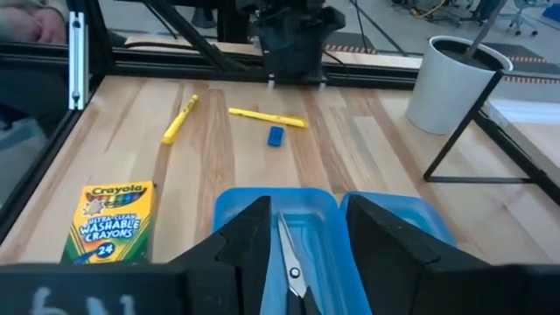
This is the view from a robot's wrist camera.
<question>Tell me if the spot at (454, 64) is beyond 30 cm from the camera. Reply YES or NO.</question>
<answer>YES</answer>
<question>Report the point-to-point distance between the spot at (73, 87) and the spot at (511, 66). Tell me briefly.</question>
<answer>I'd say 69.8 cm.</answer>
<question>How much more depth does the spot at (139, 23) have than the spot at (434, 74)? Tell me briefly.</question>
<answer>Depth difference is 212.5 cm.</answer>
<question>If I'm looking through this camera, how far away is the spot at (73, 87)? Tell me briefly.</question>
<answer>44.1 cm or so.</answer>
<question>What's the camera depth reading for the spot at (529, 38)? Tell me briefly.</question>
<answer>Somewhere near 408.1 cm.</answer>
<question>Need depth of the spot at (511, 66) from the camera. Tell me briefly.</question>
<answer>It's about 45.1 cm away.</answer>
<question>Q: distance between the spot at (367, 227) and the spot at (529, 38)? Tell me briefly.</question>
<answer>Close to 563.4 cm.</answer>
